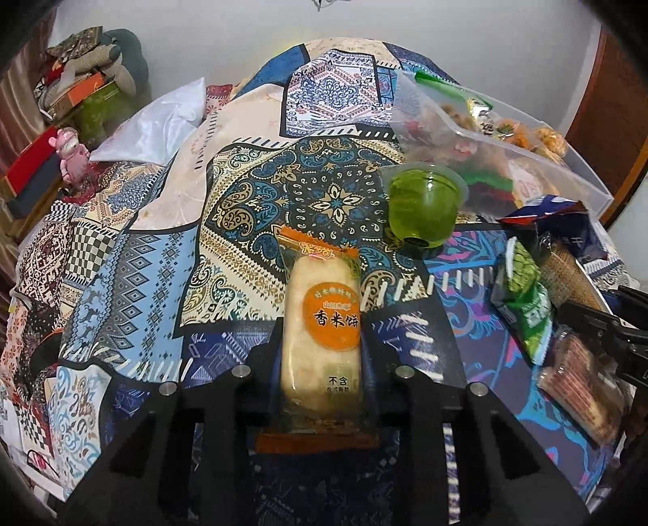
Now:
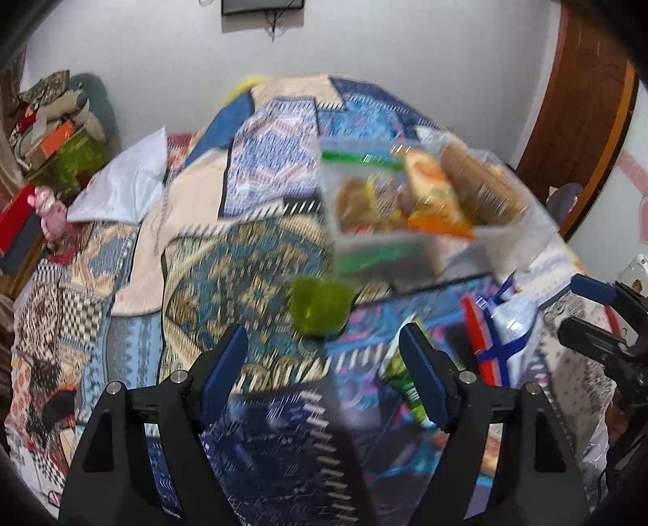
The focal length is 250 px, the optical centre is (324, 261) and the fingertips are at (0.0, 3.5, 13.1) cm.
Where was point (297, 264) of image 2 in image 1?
[381, 179]
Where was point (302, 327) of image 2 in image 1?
[401, 236]
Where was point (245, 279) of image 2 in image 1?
[318, 187]
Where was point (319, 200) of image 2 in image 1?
[393, 133]
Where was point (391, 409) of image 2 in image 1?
[501, 344]
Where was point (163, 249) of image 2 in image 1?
[210, 159]
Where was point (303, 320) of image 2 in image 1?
[407, 222]
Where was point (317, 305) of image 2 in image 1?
[430, 203]
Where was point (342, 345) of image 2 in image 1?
[443, 264]
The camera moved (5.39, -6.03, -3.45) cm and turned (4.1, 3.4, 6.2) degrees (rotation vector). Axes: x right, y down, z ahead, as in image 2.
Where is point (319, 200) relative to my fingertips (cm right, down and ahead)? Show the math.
Match in image 1: (393, 133)
Lens distortion: too large to triangulate
Depth ≈ 29.4 cm
Right of the camera = (x − centre x) × depth ÷ focal length = (319 − 324) × 29.4 ÷ 250 = -0.6 cm
Down from the camera = (y − centre y) × depth ÷ focal length = (200 − 261) × 29.4 ÷ 250 = -7.2 cm
From the fingertips = (right, down, depth) − fingertips = (-0.6, -7.2, 29.4) − (0.0, 3.5, 13.1) = (-0.6, -10.7, 16.3) cm
Between the fingers? no
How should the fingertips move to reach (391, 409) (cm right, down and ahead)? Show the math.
Match in image 1: (501, 344)
Lens distortion: too large to triangulate
Depth ≈ 14.8 cm
Right of the camera ≈ 4.7 cm
Down from the camera ≈ 10.4 cm
From the fingertips = (right, down, depth) − fingertips = (4.7, 10.4, 14.8) − (0.0, 3.5, 13.1) = (4.7, 6.9, 1.7) cm
Between the fingers? no
